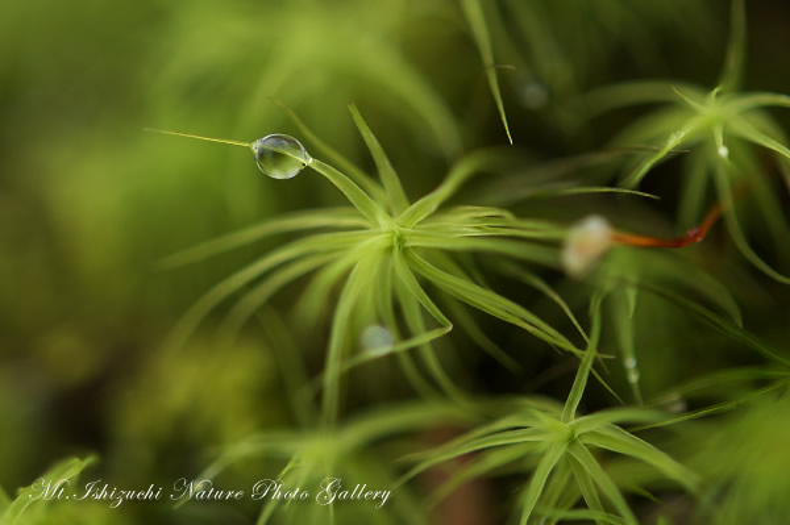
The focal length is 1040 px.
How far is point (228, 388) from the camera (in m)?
0.06
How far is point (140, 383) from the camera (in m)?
0.06
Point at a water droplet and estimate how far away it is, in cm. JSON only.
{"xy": [281, 155], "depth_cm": 4.1}
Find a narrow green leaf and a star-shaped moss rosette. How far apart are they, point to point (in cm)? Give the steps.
Narrow green leaf: pixel (266, 230), depth: about 4.9 cm
Star-shaped moss rosette: pixel (378, 261), depth: about 4.4 cm
Difference in the image plane: about 0.6 cm
Depth difference = 4.9 - 4.4 = 0.5 cm
Straight-line distance = sqrt(difference in the image plane^2 + depth difference^2) = sqrt(0.6^2 + 0.5^2) = 0.8 cm
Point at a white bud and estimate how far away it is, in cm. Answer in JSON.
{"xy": [585, 245], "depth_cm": 4.3}
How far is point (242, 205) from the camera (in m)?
0.06
